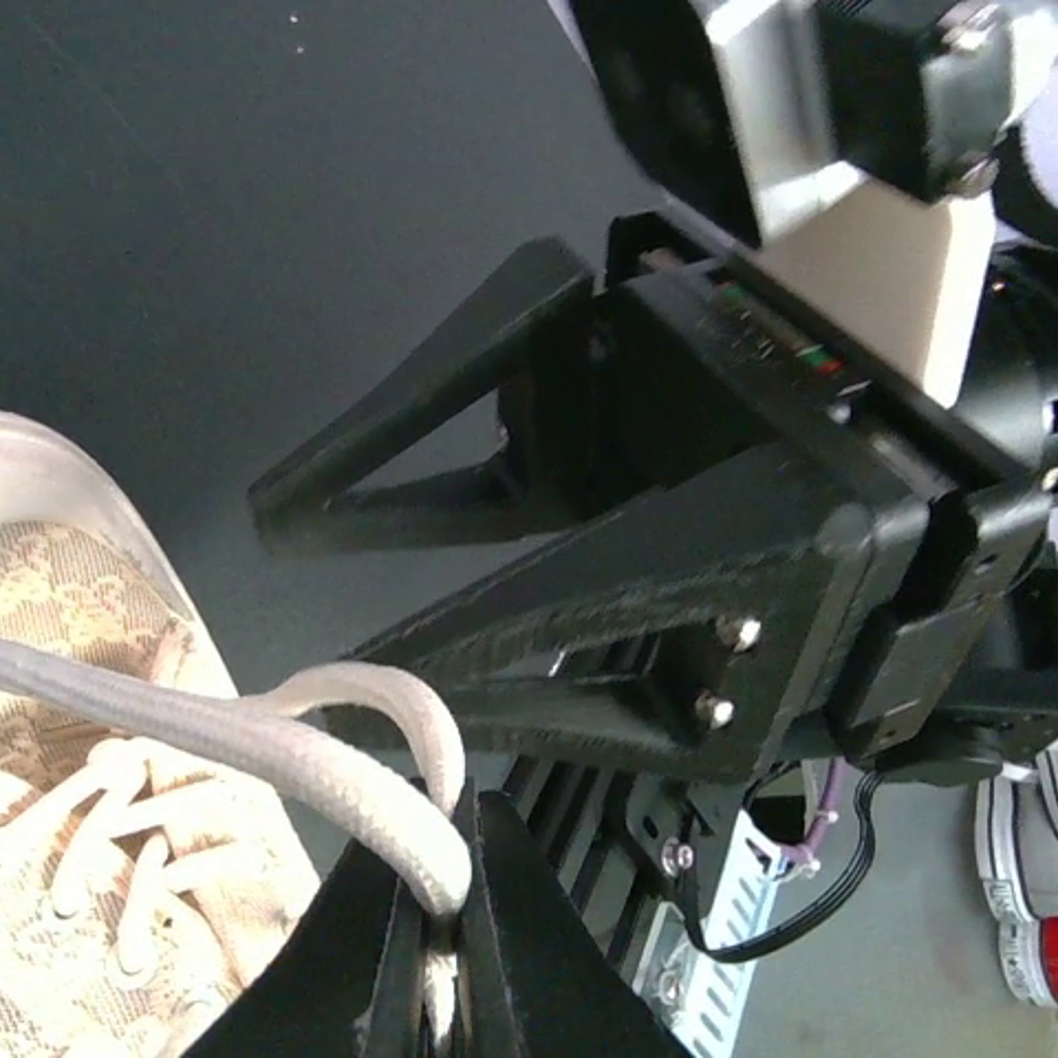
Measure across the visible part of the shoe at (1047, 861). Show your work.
Real size ≈ 8.2 cm
Endpoints: (1035, 786), (1057, 916)
Apparent size = sqrt((1057 - 1035)^2 + (916 - 786)^2) = 132 px
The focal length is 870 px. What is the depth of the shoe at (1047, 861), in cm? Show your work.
Distance from the camera = focal length * real size / apparent size = 870 * 8.2 / 132 = 54.0 cm
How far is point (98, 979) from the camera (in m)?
0.15
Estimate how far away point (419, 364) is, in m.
0.16
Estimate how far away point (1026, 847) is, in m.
0.57
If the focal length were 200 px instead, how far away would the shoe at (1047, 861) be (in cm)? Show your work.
Distance from the camera = focal length * real size / apparent size = 200 * 8.2 / 132 = 12.4 cm
